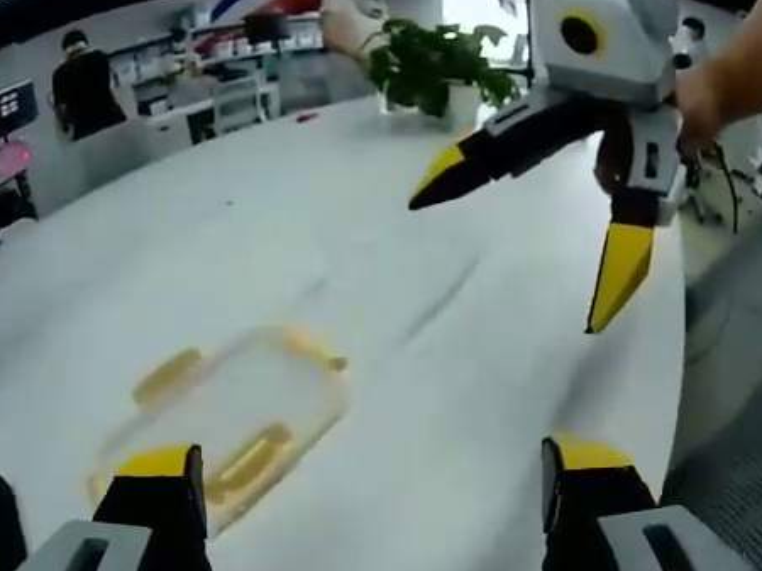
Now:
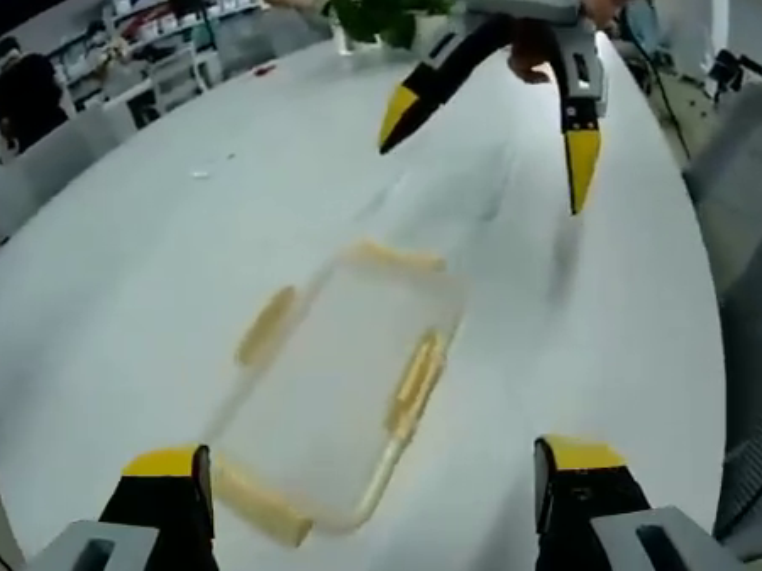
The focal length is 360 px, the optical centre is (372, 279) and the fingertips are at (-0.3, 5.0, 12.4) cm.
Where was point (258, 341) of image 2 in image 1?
[156, 387]
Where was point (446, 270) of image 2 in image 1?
[345, 369]
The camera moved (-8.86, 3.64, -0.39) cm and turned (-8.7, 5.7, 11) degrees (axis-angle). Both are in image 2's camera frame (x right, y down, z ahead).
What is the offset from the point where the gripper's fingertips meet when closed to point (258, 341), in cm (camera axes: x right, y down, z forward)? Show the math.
In image 1: (156, 387)
Lens distortion: too large to triangulate
Depth ≈ 20.8 cm
Right of the camera ≈ -6.9 cm
Down from the camera ≈ 3.7 cm
From the fingertips = (right, down, depth) - fingertips = (-6.9, 3.7, 20.8) - (-0.3, 5.0, 12.4) = (-6.6, -1.3, 8.4) cm
Between the fingers? no
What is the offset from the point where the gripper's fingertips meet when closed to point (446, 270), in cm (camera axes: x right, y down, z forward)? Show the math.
In image 1: (345, 369)
Lens distortion: small
With the camera's turn undone = (345, 369) rotated by (8.7, -5.7, -11) degrees = (322, 320)
Shift in x = 322 - 446 = -124 px
Pixels from centre = 322 - 372 = -50 px
Depth = (focal length · move right - pixels from centre · move ahead) / shift = (360 · (-8.86) - (-50) · (-0.39)) / (-124) = (-3189.6 - 19.5) / (-124) = -3209.1 / (-124) = 25.9 cm
Right of the camera = (x - centre x) · depth / focal length = (446 - 372) · 25.9 / 360 = 5.3 cm
Down from the camera = (y - centre y) · depth / focal length = (270 - 279) · 25.9 / 360 = -0.6 cm
From the fingertips = (right, down, depth) - fingertips = (5.3, -0.6, 25.9) - (-0.3, 5.0, 12.4) = (5.6, -5.6, 13.5) cm
Between the fingers? no
